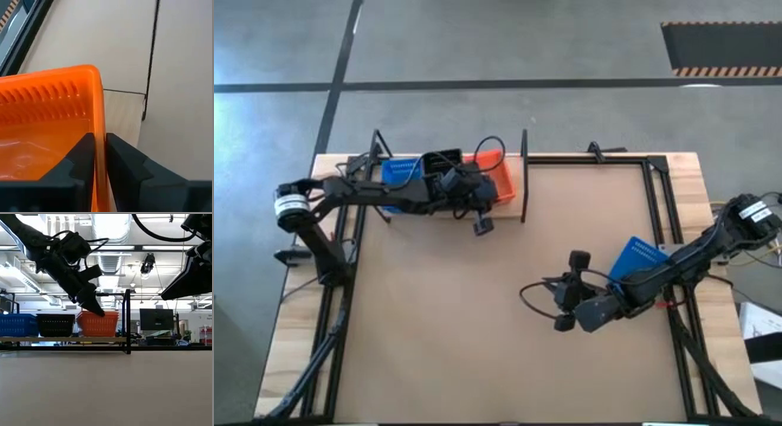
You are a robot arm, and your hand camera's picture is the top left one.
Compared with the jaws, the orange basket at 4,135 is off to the left.
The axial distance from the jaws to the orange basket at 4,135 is 5.5 cm.
